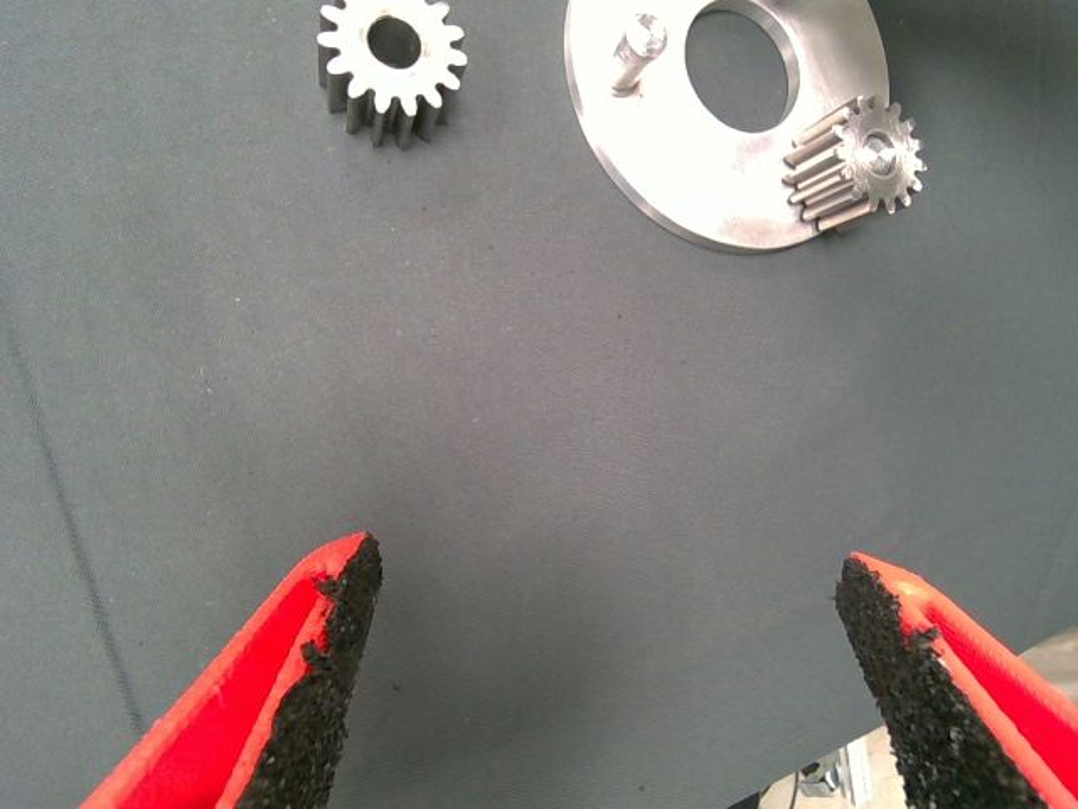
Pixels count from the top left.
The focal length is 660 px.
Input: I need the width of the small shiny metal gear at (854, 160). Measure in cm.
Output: I'd say 4.8cm.
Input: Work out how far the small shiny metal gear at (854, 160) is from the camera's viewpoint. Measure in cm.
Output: It's about 22.4cm away.
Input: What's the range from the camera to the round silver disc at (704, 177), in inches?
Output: Estimated at 9.3in.
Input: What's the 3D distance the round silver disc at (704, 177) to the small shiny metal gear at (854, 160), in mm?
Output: 51mm
